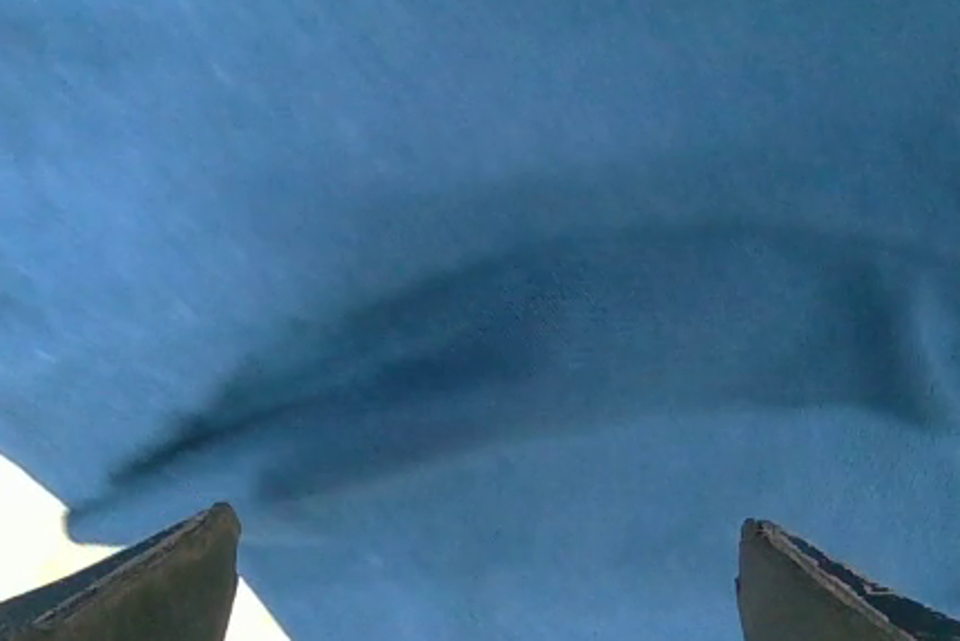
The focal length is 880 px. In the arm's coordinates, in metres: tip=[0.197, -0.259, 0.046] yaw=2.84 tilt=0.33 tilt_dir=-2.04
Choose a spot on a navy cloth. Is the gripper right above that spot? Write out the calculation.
Navy cloth: pixel (514, 242)
Going straight down, the gripper lands at: (482, 432)
Error right in the image ≈ 0.006 m
Error up in the image ≈ 0.041 m
Image right, in the arm's axes = (cos(yaw), sin(yaw)) = (cos(2.84), sin(2.84)) = (-0.955, 0.297)
Image up, in the arm's axes = (-sin(yaw), cos(yaw)) = (-0.297, -0.955)
Move = error right · image right + error up · image up = 0.006 · (-0.955, 0.297) + 0.041 · (-0.297, -0.955) = (-0.018, -0.037) m
Target = tip + move = (0.197, -0.259) + (-0.018, -0.037) = (0.179, -0.296) m
Distance to move = √((-0.018)² + (-0.037)²) = 0.041 m
Lined up (within 0.02 m)? 0.041 ≥ 0.02, so no
